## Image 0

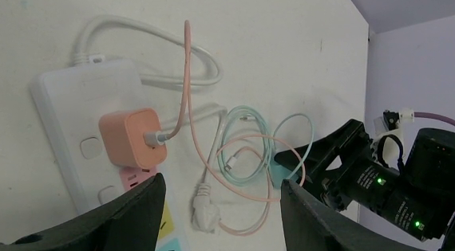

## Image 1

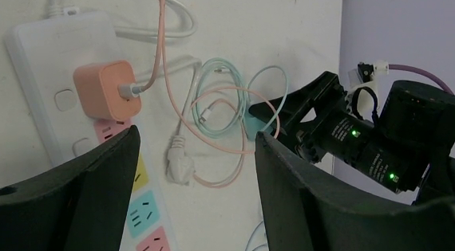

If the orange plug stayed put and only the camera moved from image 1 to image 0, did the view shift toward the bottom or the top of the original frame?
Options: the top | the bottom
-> the top
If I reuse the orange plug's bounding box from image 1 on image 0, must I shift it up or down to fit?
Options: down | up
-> down
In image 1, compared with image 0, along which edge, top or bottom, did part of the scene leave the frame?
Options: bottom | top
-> top
